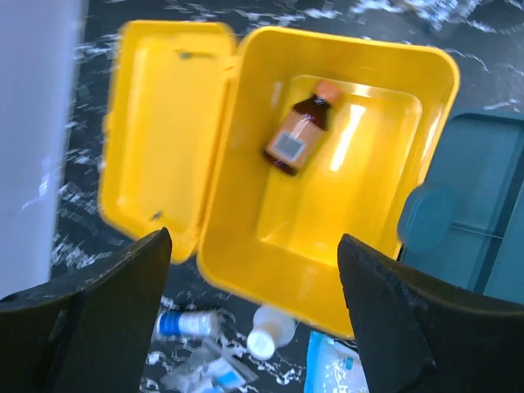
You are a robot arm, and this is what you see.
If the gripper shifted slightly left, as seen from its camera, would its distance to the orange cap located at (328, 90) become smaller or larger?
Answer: larger
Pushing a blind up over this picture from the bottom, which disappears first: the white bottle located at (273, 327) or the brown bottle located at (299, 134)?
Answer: the white bottle
